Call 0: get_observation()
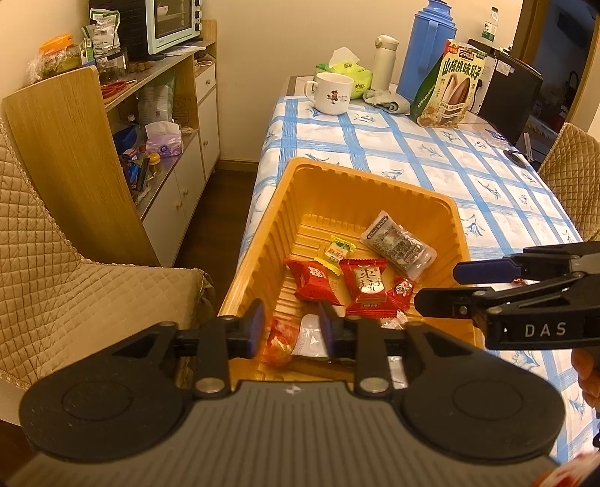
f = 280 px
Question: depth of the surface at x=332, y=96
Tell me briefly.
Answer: Estimated at 54.1 cm.

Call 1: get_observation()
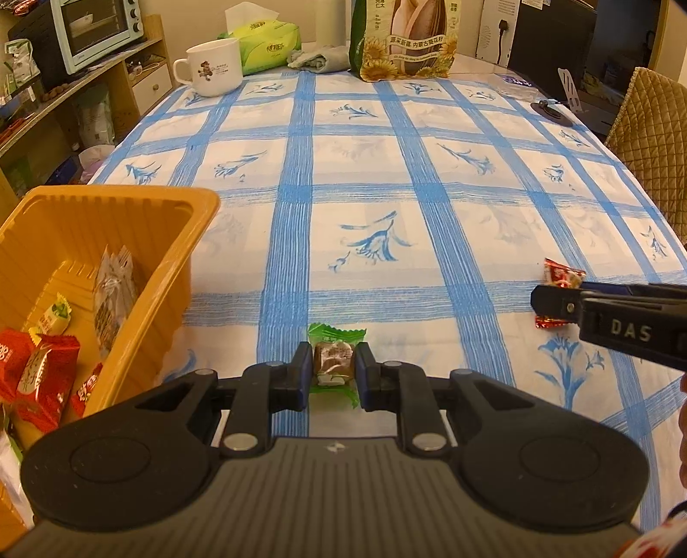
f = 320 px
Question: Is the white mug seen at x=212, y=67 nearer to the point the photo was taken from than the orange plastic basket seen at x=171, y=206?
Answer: nope

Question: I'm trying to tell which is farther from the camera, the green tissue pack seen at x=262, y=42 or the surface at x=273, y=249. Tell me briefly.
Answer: The green tissue pack seen at x=262, y=42 is further.

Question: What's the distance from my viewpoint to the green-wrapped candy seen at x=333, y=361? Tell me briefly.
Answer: That's 14.2 cm.

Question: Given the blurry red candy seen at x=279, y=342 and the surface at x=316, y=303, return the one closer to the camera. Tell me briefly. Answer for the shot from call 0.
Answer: The blurry red candy seen at x=279, y=342 is nearer.

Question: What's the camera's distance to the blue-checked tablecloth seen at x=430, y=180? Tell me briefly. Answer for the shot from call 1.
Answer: It's roughly 27.6 cm from the lens.

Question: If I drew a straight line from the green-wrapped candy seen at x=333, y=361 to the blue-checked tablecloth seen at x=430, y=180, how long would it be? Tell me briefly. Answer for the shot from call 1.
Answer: It comes to 20.2 cm.

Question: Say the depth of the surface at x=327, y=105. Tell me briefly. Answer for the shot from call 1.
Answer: It's roughly 37.2 cm from the lens.

